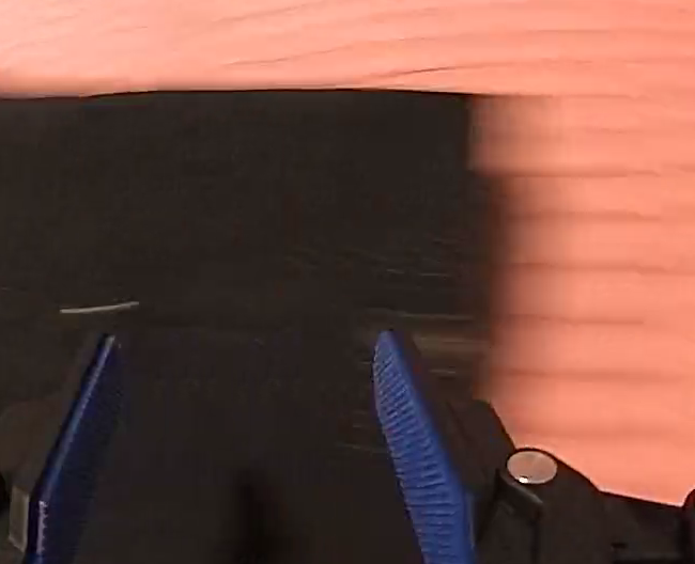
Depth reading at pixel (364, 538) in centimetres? 15.4 cm.
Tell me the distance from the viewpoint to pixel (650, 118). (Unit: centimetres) 19.1 cm.
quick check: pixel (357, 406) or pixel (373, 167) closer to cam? Pixel (357, 406).
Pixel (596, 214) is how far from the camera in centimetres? 18.2 cm.
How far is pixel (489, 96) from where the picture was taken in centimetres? 20.7 cm.
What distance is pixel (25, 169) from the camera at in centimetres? 23.5 cm.
